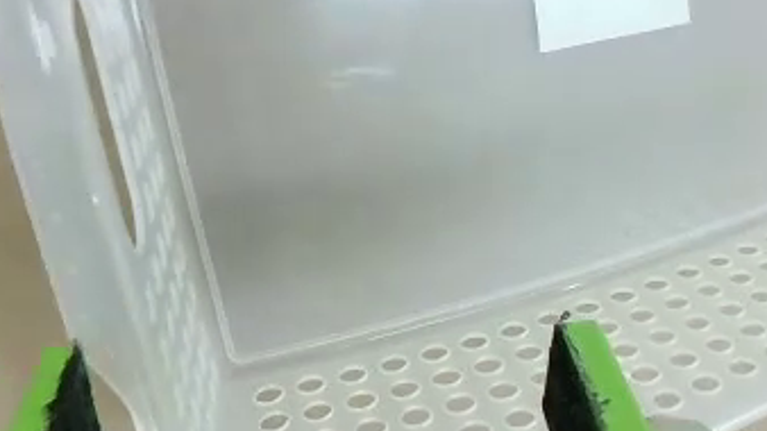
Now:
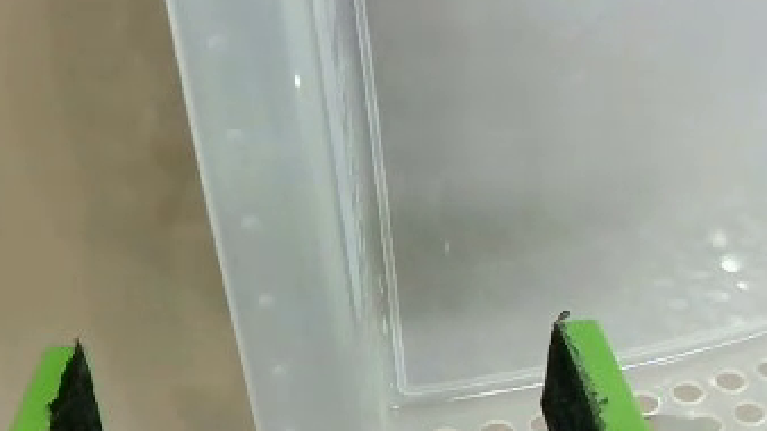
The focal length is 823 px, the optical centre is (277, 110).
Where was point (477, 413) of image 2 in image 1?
[294, 371]
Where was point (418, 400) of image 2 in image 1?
[246, 365]
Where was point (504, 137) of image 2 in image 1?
[277, 143]
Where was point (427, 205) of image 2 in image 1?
[225, 202]
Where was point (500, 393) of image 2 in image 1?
[313, 353]
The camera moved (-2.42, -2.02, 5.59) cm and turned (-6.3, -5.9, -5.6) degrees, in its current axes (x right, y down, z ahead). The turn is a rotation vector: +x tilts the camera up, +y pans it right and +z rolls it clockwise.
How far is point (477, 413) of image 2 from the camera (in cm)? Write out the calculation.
In image 1: (294, 371)
Lens distortion: too large to triangulate
Estimated depth ≈ 18.5 cm
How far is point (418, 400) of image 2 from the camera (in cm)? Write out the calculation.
In image 1: (246, 365)
Lens distortion: too large to triangulate
Estimated depth ≈ 19.1 cm
